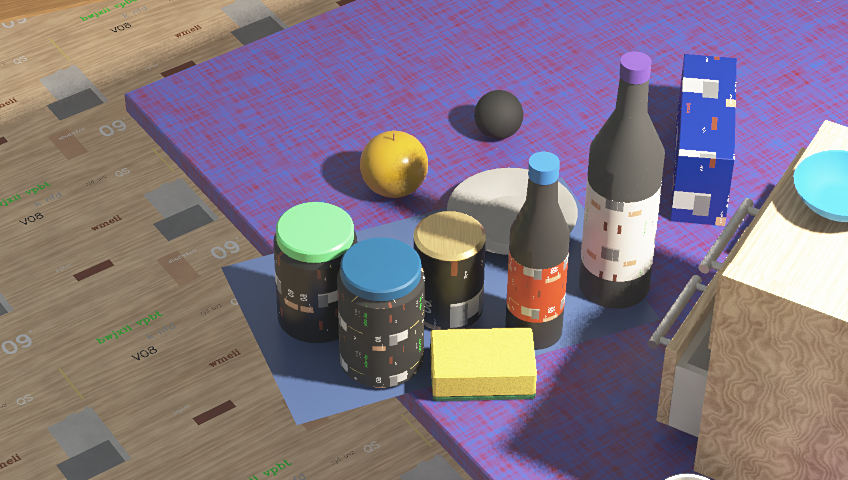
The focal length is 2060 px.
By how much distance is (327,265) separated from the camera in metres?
2.07

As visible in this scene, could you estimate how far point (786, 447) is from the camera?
1934 millimetres

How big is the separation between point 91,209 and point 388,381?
1303mm

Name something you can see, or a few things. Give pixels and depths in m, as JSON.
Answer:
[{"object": "ball", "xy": [498, 114], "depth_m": 2.349}, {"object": "bottle", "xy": [539, 256], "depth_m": 2.050}]

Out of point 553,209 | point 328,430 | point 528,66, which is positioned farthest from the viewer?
point 328,430

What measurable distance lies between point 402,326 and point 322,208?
0.515 ft

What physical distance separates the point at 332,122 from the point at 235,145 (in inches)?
4.65

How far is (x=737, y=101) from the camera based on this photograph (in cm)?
244.4

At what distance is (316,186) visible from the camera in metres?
2.33

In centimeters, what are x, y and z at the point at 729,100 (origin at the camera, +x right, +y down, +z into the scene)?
(33.9, -15.5, 229.1)

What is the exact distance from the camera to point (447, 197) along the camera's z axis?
231.4 centimetres

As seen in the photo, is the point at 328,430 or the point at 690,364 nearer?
the point at 690,364

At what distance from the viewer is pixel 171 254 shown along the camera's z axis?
10.505 feet

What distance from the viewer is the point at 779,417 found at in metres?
1.91

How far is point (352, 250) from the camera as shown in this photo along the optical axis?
204.6 centimetres

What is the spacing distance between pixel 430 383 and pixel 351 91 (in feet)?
1.59

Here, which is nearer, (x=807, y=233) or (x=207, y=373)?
(x=807, y=233)

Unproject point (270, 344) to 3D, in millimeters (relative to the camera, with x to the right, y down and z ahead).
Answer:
(-159, 108, 2143)
